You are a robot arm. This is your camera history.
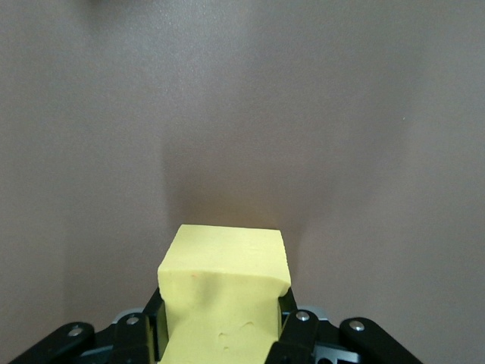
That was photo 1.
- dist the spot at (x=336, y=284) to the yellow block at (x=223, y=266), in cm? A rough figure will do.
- That's roughly 10 centimetres.
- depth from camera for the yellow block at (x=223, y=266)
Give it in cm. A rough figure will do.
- That's 13 centimetres.
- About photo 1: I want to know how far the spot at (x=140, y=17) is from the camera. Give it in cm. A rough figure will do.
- 16 centimetres from the camera.
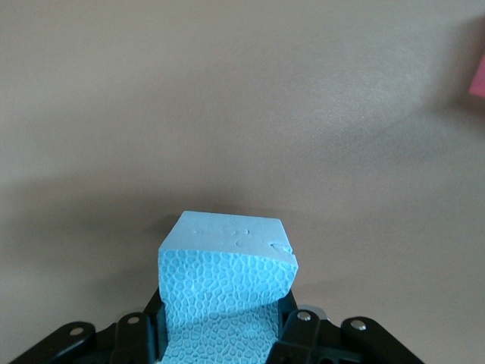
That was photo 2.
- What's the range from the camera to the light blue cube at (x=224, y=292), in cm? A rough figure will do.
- Roughly 13 centimetres.
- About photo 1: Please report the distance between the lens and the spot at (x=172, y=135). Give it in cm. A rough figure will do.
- Looks like 17 centimetres.
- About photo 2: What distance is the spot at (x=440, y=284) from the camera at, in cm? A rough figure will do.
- It's roughly 21 centimetres from the lens.
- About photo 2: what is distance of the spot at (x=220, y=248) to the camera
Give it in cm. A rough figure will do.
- Depth: 13 centimetres.
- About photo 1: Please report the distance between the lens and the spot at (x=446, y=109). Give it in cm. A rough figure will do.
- 17 centimetres.
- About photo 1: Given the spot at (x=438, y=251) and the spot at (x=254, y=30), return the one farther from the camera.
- Probably the spot at (x=438, y=251).
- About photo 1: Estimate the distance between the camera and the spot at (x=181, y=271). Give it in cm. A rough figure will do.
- Its depth is about 12 centimetres.
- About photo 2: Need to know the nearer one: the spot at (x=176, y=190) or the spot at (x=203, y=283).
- Going with the spot at (x=203, y=283).
